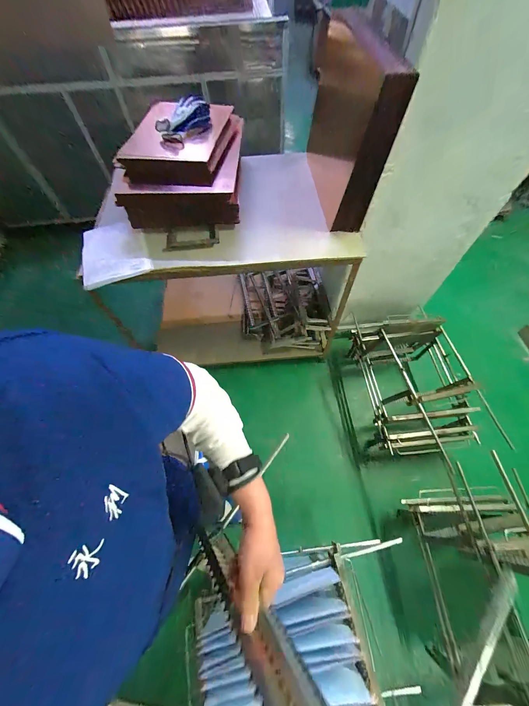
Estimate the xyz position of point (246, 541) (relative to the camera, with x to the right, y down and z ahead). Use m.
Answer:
(-0.027, 0.276, 0.385)

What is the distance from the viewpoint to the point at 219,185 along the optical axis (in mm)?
927

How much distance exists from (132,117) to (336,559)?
2528 millimetres

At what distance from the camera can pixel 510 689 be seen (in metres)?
0.836

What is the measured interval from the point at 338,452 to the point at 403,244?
1.219 metres

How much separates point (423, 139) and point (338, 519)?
1.694m

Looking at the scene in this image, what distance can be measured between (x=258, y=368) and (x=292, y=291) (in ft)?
1.912

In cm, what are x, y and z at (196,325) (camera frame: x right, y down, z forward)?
(-43.7, -17.4, 169.0)

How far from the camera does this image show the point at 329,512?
1.498 m

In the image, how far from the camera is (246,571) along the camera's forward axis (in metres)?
0.371

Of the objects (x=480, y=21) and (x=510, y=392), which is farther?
(x=510, y=392)

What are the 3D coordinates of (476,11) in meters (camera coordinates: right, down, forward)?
(0.471, -0.759, 0.585)

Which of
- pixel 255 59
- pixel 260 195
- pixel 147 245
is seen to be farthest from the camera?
pixel 255 59

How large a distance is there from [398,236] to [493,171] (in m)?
0.341

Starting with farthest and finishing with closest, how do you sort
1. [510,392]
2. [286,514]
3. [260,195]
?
[510,392] > [286,514] > [260,195]

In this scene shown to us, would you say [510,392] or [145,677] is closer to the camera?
[145,677]

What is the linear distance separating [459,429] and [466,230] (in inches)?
35.45

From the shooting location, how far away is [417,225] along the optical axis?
1097mm

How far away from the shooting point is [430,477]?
1.360m

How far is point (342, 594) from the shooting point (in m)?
0.751

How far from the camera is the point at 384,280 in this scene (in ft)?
4.710

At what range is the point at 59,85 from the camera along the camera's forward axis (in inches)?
53.28

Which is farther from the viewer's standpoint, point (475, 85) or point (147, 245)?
point (147, 245)
